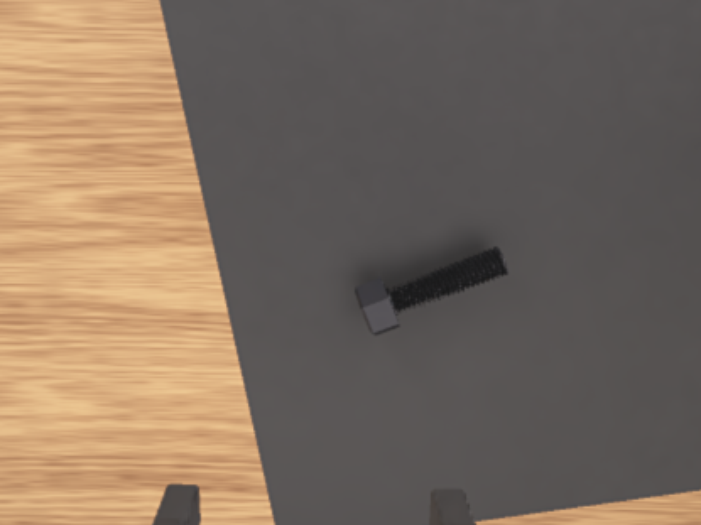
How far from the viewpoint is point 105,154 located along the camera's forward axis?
0.228 meters

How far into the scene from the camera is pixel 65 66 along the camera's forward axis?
218 mm

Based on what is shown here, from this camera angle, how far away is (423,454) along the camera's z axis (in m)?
0.271

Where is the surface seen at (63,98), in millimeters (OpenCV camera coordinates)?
(-105, -60, 221)

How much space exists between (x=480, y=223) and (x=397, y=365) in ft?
0.218

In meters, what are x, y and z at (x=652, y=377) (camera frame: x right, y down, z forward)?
(0.123, 0.047, 0.267)

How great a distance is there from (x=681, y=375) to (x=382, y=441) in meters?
0.125

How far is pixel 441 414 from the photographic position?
0.872 feet

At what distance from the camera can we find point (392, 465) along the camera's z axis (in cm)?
27.1

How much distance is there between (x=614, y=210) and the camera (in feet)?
0.805

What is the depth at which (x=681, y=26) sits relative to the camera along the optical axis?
22.8 cm

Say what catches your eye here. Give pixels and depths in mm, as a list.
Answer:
- bolt (436,284): 235 mm

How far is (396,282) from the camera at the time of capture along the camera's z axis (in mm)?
248
